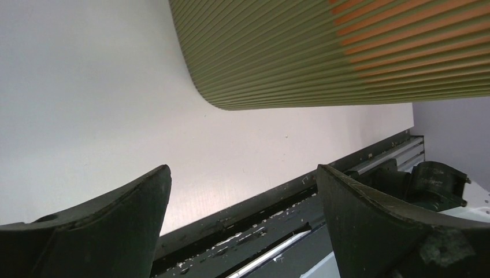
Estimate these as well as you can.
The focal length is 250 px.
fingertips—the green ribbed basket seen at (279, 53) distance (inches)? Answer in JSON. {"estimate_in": 3.3}
